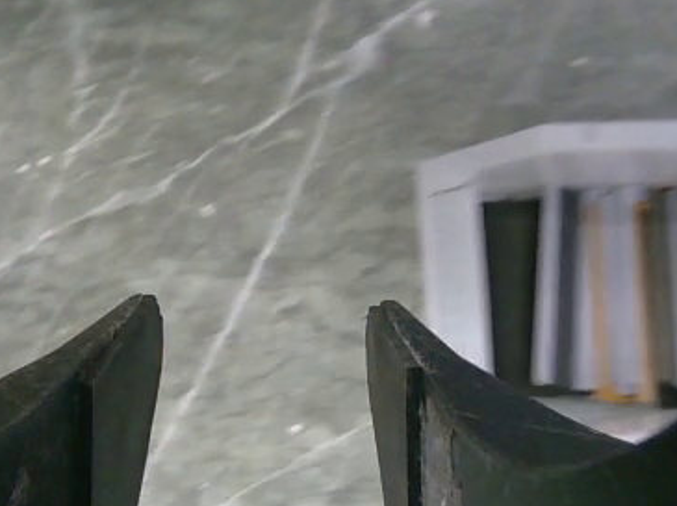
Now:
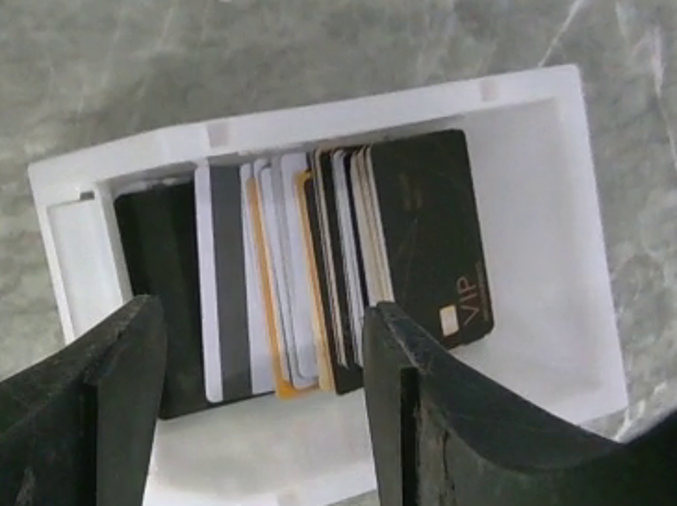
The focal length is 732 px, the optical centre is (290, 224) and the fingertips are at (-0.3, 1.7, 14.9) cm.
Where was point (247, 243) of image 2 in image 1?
[584, 257]
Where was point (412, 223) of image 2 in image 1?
out of view
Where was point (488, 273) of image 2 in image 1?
out of view
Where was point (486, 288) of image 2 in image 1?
out of view
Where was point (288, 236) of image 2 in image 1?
[623, 256]
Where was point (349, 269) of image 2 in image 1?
out of view
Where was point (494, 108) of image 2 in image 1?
out of view
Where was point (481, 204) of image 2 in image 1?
out of view
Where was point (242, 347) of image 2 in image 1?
[566, 346]
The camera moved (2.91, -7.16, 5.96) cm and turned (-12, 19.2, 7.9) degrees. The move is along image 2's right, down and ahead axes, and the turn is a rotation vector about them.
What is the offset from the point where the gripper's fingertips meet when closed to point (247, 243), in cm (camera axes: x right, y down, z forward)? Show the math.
Same point in image 1: (584, 257)
Lens distortion: small
With the camera's turn undone = (584, 257) rotated by (12, -19.2, -7.9) degrees = (318, 82)
Parallax in y = 82 - 243 = -161 px
Pixels from centre = 82 - 224 = -142 px
Depth = (focal length × move down - pixels from centre × move ahead) / parallax = (732 × (-7.16) - (-142) × 5.96) / (-161) = (-5241.12 - (-846.32)) / (-161) = -4394.8 / (-161) = 27.3 cm
Right of the camera = (x - centre x) × depth / focal length = (247 - 290) × 27.3 / 732 = -1.6 cm
Down from the camera = (y - centre y) × depth / focal length = (243 - 224) × 27.3 / 732 = 0.7 cm
From the fingertips = (right, down, depth) - fingertips = (-1.6, 0.7, 27.3) - (-0.3, 1.7, 14.9) = (-1.3, -1.0, 12.4) cm
Would closing now pinch that exact spot? no
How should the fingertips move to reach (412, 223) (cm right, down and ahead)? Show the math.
Same point in image 1: out of view, so can't triangulate
Depth ≈ 28.3 cm
Right of the camera = (x - centre x) × depth / focal length = (412 - 290) × 28.3 / 732 = 4.7 cm
Down from the camera = (y - centre y) × depth / focal length = (223 - 224) × 28.3 / 732 = 0.0 cm
From the fingertips = (right, down, depth) - fingertips = (4.7, 0.0, 28.3) - (-0.3, 1.7, 14.9) = (5.0, -1.7, 13.4) cm
Would closing now pinch that exact spot? no
